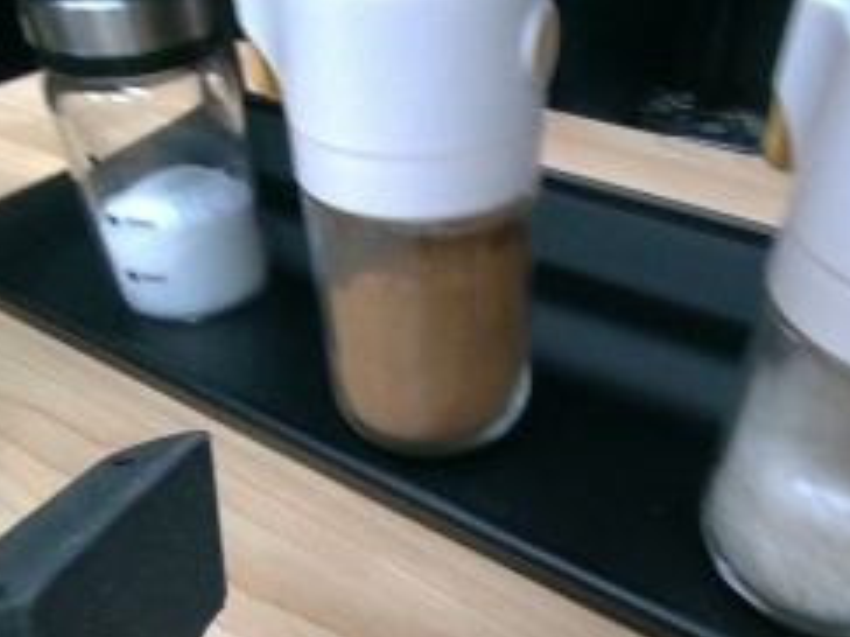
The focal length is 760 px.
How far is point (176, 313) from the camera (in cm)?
26.6
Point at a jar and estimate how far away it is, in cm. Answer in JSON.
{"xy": [138, 54], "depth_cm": 21.1}
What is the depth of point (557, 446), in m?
0.22
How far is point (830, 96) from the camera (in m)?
0.11
